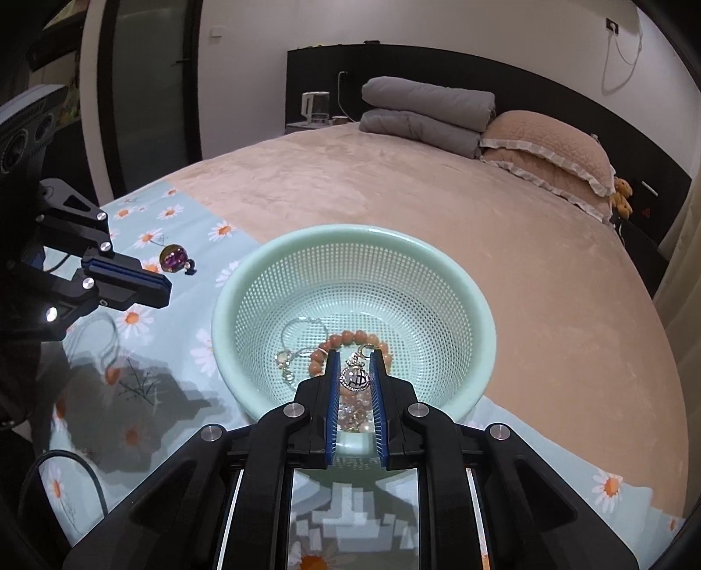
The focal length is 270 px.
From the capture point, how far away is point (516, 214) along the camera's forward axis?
21.65 inches

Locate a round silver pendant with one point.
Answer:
(355,377)

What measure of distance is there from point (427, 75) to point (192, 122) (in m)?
1.533

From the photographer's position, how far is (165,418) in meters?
0.171

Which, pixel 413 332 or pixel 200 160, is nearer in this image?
pixel 413 332

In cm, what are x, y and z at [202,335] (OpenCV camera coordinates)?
(-14.6, 4.4, 23.8)

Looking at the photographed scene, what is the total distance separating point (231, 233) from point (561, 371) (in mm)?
476

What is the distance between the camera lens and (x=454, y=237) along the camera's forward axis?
1.363 ft

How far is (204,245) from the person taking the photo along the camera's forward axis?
0.350 m

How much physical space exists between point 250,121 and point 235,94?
278 mm

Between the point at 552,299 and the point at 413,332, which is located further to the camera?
the point at 552,299

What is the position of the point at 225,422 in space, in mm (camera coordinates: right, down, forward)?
(-99, 106, 182)

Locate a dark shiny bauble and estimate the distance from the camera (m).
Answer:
(174, 258), 0.308 m

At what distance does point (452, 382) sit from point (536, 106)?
157.9 centimetres

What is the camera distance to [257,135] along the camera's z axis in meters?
1.830

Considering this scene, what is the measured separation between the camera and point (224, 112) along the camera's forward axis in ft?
4.824

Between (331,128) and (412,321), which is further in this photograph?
(331,128)

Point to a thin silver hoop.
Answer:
[302, 327]

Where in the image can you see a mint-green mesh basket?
[438,263]

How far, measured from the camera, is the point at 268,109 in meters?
1.756

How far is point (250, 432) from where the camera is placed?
6.8cm

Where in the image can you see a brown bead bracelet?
(351, 336)
